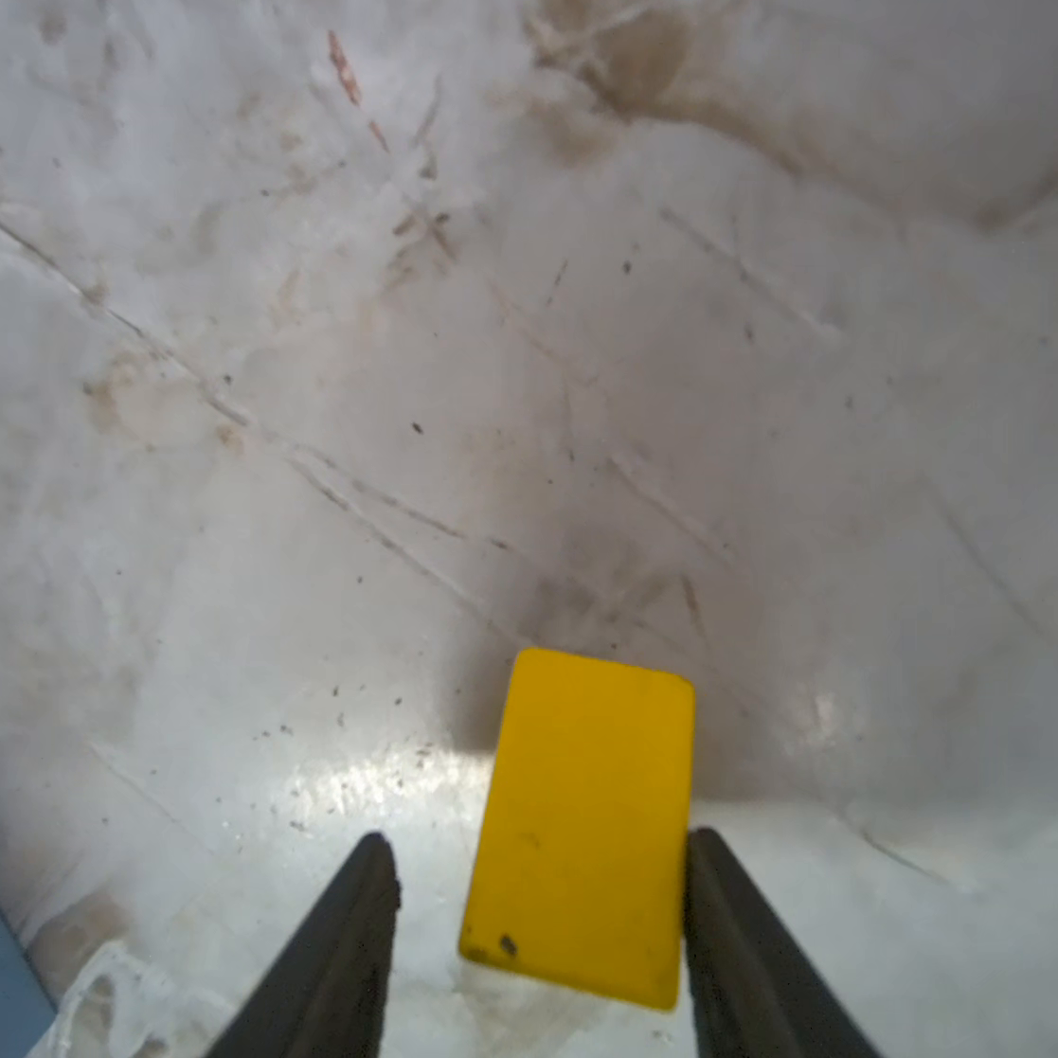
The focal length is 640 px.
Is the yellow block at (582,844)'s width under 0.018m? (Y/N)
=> N.
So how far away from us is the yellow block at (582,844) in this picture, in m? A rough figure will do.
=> The range from the camera to the yellow block at (582,844) is 0.09m.
